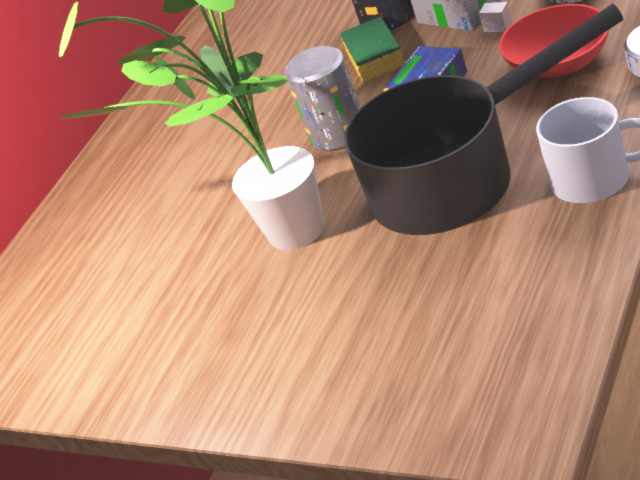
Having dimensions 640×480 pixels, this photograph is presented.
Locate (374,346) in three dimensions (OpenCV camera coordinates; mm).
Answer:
(55, 108, 1337)

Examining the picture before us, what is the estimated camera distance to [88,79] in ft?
6.00

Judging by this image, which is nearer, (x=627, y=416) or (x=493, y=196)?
(x=493, y=196)

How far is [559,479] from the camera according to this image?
1.14 m

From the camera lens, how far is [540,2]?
174.7 cm

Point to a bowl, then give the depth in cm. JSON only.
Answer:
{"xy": [547, 31], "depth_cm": 165.9}

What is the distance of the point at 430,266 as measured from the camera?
140.6 cm

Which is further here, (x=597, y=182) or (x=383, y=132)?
(x=383, y=132)

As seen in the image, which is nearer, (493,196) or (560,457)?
(560,457)

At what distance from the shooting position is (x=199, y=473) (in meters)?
2.10

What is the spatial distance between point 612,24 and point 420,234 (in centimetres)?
31.2

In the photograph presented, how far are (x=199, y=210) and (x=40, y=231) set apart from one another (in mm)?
225

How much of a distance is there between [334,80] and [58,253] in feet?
1.33

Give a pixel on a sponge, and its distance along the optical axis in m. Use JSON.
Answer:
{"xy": [372, 49], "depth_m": 1.722}

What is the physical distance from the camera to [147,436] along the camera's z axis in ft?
4.39

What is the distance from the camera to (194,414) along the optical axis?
134.2 centimetres

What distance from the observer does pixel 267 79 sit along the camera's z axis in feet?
4.37

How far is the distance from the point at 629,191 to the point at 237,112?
0.42 m

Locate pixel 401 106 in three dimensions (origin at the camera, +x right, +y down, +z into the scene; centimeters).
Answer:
(9.4, -15.4, 153.1)
